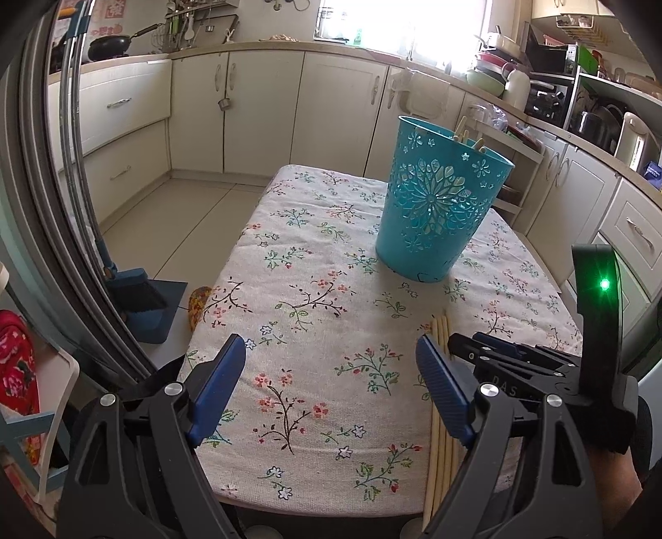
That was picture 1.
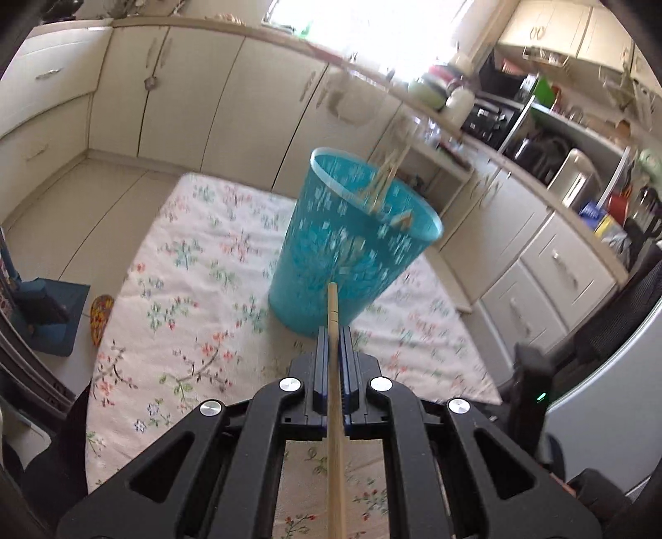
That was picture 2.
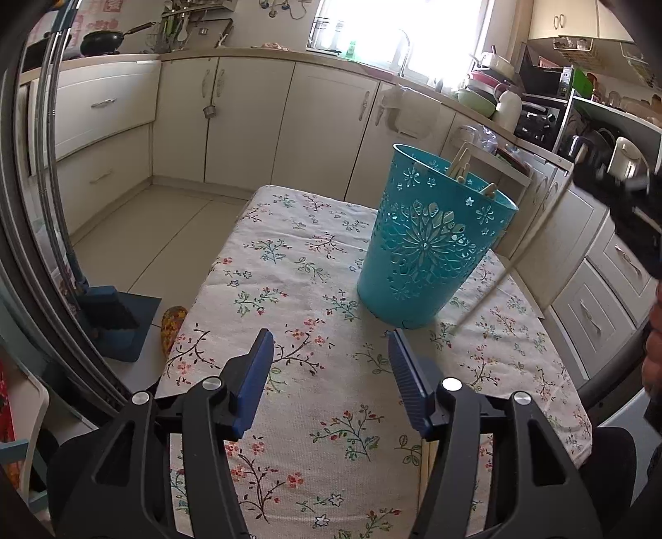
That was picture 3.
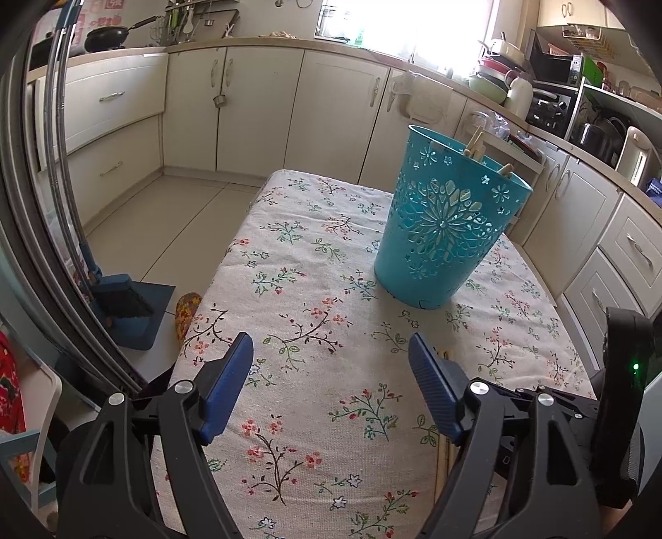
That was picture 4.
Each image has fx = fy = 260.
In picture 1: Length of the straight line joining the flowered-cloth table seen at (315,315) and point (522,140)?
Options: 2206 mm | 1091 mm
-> 1091 mm
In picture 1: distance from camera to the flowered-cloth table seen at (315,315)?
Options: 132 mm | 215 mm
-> 215 mm
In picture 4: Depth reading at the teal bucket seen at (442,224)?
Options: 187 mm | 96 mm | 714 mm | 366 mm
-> 187 mm
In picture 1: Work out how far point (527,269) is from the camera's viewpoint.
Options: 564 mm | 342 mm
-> 342 mm
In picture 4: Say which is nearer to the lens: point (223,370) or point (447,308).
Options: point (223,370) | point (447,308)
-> point (223,370)
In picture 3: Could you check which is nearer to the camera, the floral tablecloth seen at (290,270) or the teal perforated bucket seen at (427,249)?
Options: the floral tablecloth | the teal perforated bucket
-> the teal perforated bucket
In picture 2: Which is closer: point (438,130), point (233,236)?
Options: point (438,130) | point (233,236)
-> point (233,236)
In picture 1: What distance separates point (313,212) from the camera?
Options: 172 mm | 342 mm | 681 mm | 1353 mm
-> 342 mm
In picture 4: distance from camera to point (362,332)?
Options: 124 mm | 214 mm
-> 214 mm
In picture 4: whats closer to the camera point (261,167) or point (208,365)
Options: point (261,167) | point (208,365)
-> point (208,365)
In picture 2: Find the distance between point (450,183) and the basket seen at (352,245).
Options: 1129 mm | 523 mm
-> 1129 mm
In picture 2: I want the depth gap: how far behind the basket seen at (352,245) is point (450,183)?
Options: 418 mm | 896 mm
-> 896 mm
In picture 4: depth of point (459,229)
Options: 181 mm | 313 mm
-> 181 mm
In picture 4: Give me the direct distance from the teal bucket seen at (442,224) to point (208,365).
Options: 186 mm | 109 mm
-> 186 mm
